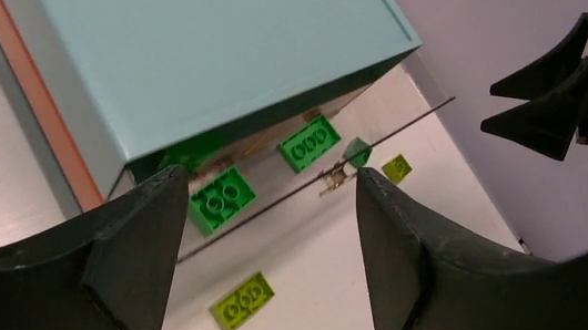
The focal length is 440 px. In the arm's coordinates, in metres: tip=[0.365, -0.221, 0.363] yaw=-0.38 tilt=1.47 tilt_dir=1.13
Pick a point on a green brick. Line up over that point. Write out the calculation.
Green brick: at (310, 144)
Going straight down, the gripper lands at: (172, 261)
Offset right in the picture ≈ 0.127 m
Offset up in the picture ≈ 0.141 m
Picture right, in the arm's axes = (cos(yaw), sin(yaw)) = (cos(-0.38), sin(-0.38)) = (0.929, -0.371)
Picture up, in the arm's axes = (-sin(yaw), cos(yaw)) = (0.371, 0.929)
Move = offset right × picture right + offset up × picture up = 0.127 × (0.929, -0.371) + 0.141 × (0.371, 0.929) = (0.170, 0.084) m
Target = tip + move = (0.365, -0.221) + (0.170, 0.084) = (0.535, -0.137) m
Distance to move = √(0.170² + 0.084²) = 0.190 m
Lined up before moving (within 0.02 m)? 0.190 ≥ 0.02, so no
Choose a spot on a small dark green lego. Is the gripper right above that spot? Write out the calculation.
Small dark green lego: at (225, 195)
Going straight down, the gripper lands at: (172, 261)
Offset right in the picture ≈ 0.047 m
Offset up in the picture ≈ 0.071 m
Picture right, in the arm's axes = (cos(yaw), sin(yaw)) = (cos(-0.38), sin(-0.38)) = (0.929, -0.371)
Picture up, in the arm's axes = (-sin(yaw), cos(yaw)) = (0.371, 0.929)
Move = offset right × picture right + offset up × picture up = 0.047 × (0.929, -0.371) + 0.071 × (0.371, 0.929) = (0.070, 0.049) m
Target = tip + move = (0.365, -0.221) + (0.070, 0.049) = (0.435, -0.172) m
Distance to move = √(0.070² + 0.049²) = 0.085 m
Lined up (within 0.02 m)? 0.085 ≥ 0.02, so no
